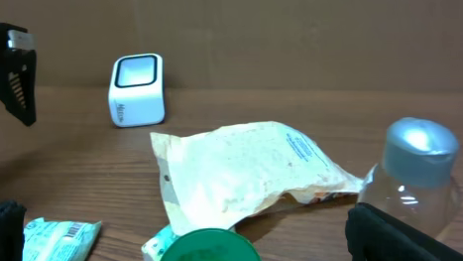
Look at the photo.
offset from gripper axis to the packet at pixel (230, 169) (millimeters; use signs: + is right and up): [37, -134]
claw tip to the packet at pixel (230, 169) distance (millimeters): 247
